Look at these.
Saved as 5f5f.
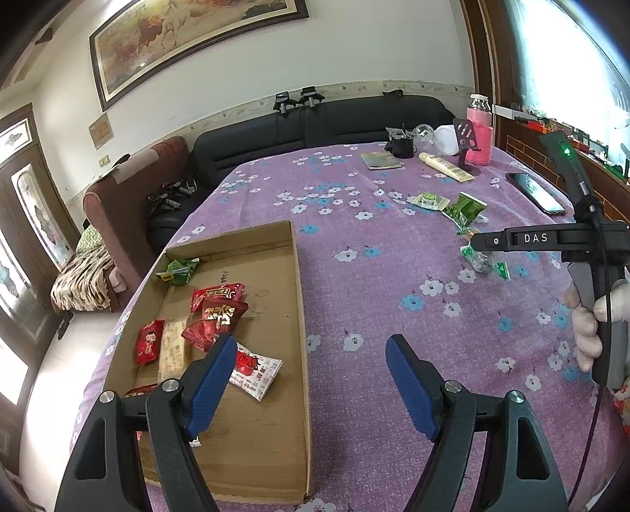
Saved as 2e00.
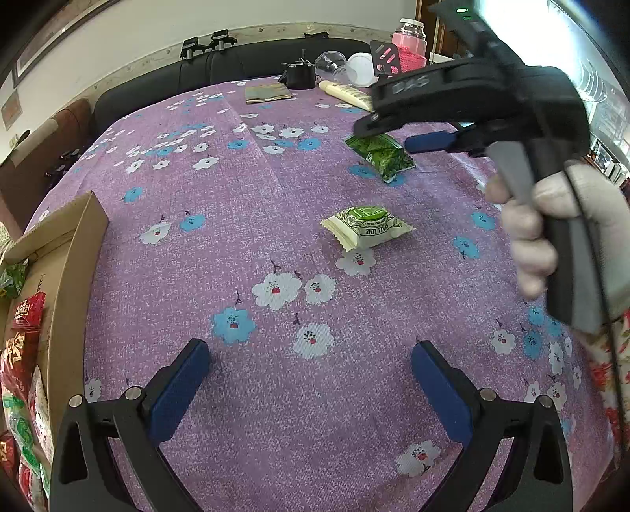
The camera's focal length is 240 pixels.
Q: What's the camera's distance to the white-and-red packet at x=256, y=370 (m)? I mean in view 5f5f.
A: 0.18 m
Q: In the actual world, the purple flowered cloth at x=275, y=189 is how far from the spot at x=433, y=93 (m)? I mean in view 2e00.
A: 0.13 m
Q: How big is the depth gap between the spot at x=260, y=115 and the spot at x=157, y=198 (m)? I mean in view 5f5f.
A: 0.31 m
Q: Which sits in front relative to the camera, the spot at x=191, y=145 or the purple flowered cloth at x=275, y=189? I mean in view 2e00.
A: the purple flowered cloth at x=275, y=189
